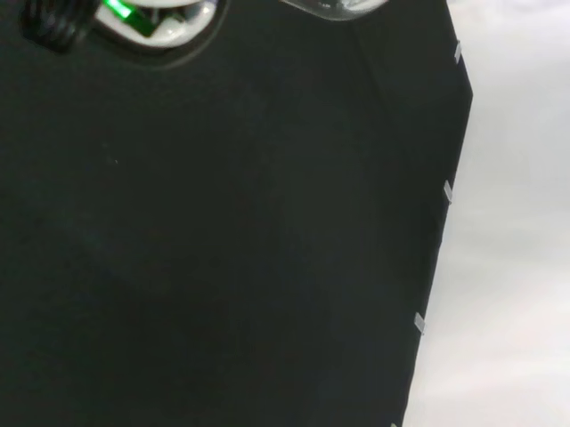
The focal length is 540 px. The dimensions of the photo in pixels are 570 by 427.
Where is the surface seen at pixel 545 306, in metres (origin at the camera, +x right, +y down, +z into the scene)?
(0.370, 0.133, 0.787)

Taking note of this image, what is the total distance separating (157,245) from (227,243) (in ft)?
0.256

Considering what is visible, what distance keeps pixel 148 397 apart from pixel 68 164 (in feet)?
0.562

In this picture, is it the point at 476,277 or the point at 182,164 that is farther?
the point at 476,277

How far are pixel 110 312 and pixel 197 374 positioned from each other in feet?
0.334

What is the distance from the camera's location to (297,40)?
54.4 centimetres

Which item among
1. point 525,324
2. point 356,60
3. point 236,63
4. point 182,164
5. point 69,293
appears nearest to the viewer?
point 69,293

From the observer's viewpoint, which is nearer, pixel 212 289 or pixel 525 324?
pixel 212 289

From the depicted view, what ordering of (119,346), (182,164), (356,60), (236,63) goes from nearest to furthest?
(119,346), (182,164), (236,63), (356,60)

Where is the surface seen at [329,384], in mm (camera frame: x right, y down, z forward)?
(47, 189, 604)

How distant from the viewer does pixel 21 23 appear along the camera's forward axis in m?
0.305

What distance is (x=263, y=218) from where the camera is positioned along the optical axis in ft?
1.631

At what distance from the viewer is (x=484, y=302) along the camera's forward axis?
83.6cm

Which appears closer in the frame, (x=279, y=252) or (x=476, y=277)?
(x=279, y=252)

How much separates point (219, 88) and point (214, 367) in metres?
0.228

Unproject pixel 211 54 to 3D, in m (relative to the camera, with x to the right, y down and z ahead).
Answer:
(-0.061, -0.128, 0.437)

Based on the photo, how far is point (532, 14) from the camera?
98.6cm

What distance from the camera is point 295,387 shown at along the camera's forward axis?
1.787 feet

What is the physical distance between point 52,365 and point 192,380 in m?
0.125

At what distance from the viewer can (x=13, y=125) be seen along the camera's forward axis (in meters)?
0.302

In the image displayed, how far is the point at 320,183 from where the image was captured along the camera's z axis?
1.920 feet

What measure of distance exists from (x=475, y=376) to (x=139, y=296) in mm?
578

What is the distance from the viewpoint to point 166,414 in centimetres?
39.9
